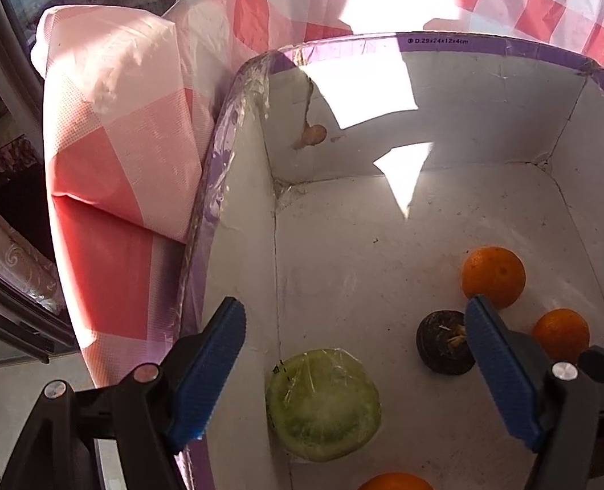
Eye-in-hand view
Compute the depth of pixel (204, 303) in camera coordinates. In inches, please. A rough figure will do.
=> 5 in
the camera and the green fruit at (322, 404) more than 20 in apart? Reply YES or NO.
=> NO
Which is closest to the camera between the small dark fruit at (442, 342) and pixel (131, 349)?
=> Pixel (131, 349)
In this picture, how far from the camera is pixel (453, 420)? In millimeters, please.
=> 178 mm
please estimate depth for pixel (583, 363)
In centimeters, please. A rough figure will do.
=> 9 cm
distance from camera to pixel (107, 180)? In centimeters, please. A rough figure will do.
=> 9 cm
